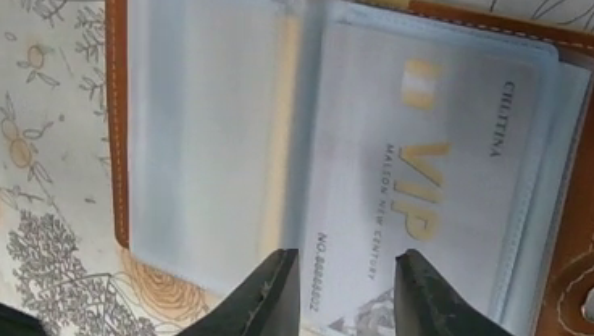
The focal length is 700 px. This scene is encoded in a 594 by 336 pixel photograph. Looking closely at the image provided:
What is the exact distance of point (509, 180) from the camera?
159 millimetres

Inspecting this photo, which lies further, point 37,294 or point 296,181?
point 37,294

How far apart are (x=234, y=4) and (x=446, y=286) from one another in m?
0.101

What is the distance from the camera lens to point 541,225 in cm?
15.7

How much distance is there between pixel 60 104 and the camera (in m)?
0.257

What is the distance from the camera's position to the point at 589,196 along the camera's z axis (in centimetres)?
15.3

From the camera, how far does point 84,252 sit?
0.273 metres

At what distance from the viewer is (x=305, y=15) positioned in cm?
17.6

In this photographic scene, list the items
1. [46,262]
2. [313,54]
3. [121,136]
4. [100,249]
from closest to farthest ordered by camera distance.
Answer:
[313,54] → [121,136] → [100,249] → [46,262]

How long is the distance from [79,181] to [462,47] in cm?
15.9

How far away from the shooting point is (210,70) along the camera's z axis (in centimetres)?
19.4

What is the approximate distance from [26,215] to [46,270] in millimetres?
24

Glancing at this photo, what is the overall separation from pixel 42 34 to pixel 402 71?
5.70 inches

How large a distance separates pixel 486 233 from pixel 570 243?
1.9 cm

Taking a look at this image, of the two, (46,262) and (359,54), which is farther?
(46,262)

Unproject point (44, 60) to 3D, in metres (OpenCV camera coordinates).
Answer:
(-0.089, -0.038, 0.255)

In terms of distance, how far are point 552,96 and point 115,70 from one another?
0.136 metres

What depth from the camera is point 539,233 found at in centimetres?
15.8

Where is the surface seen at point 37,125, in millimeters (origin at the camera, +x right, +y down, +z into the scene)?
(-96, -16, 268)

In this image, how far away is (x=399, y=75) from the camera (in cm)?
16.7

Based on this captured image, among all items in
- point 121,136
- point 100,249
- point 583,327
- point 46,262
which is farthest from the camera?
point 46,262

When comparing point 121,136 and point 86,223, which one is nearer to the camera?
point 121,136

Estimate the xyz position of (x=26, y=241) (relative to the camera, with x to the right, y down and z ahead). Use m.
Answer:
(-0.109, 0.030, 0.292)
